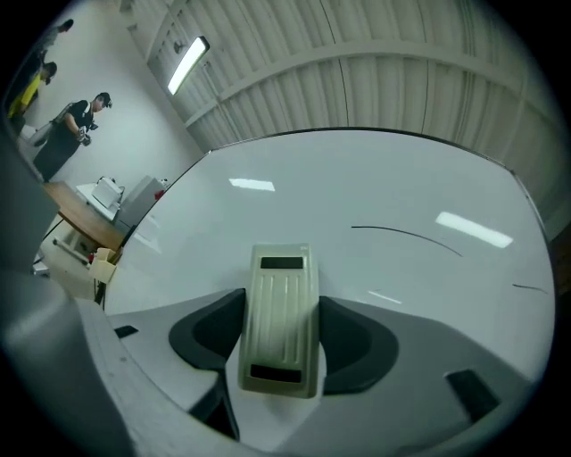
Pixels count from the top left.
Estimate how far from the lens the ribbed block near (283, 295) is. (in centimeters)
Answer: About 8.7 centimeters
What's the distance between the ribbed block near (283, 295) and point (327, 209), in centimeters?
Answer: About 10.0 centimeters
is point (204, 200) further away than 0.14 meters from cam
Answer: Yes
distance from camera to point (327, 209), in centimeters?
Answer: About 14.3 centimeters
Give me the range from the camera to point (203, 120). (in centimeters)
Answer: About 154.5 centimeters
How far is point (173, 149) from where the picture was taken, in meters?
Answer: About 1.649 meters
